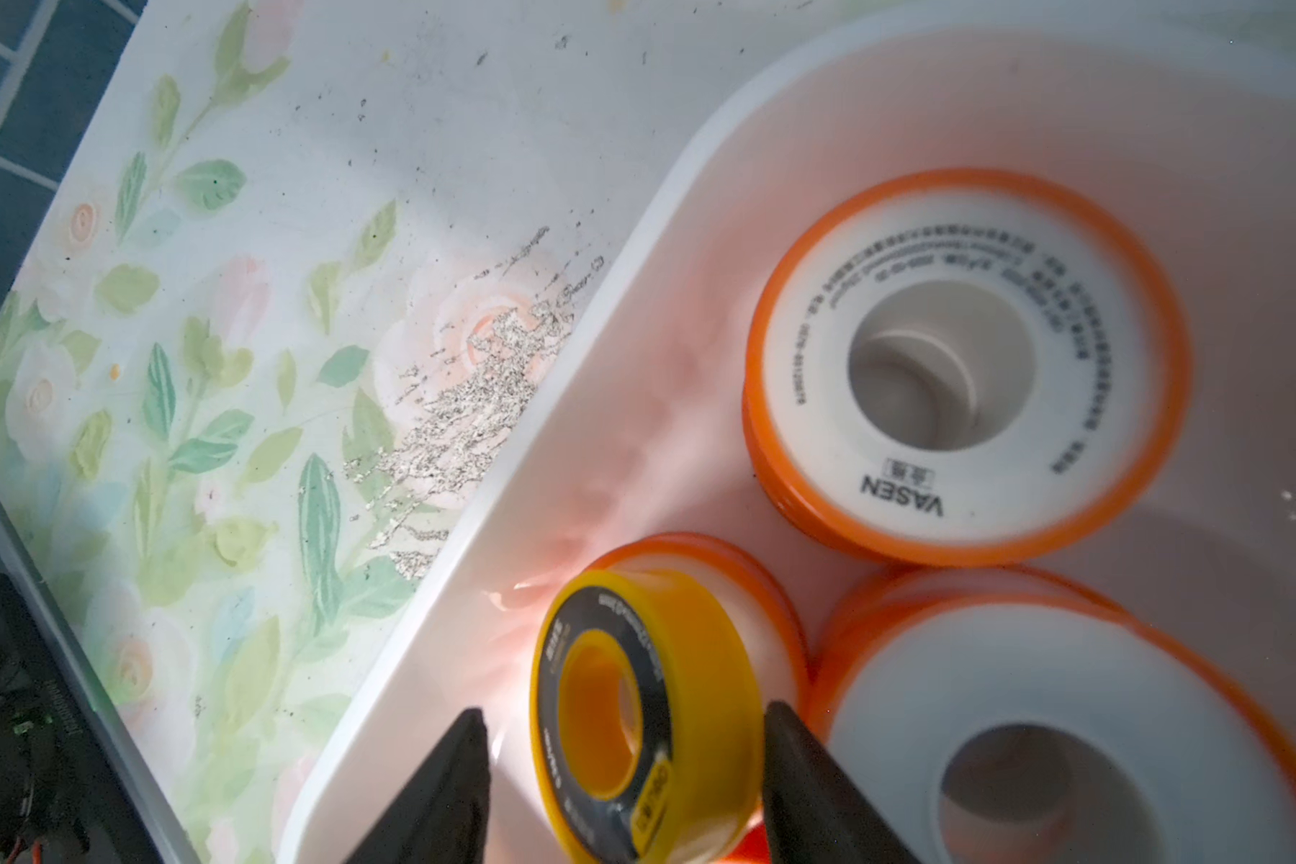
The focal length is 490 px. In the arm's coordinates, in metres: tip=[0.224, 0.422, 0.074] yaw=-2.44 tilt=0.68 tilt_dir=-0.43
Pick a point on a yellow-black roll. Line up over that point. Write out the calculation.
Yellow-black roll: pixel (646, 703)
Going straight down, the gripper lands at: (613, 724)
Error right in the picture: about 0.009 m
Error up in the picture: about 0.008 m
Picture right, in the arm's axes = (cos(yaw), sin(yaw)) = (cos(-2.44), sin(-2.44)) = (-0.764, -0.645)
Picture up, in the arm's axes = (-sin(yaw), cos(yaw)) = (0.645, -0.764)
Move = error right * picture right + error up * picture up = 0.009 * (-0.764, -0.645) + 0.008 * (0.645, -0.764) = (-0.002, -0.012) m
Goal = tip + move = (0.224, 0.422) + (-0.002, -0.012) = (0.222, 0.410) m
Length of the move = sqrt((-0.002)^2 + (-0.012)^2) = 0.012 m
Lined up before the move (within 0.02 m)? 0.012 < 0.02, so yes
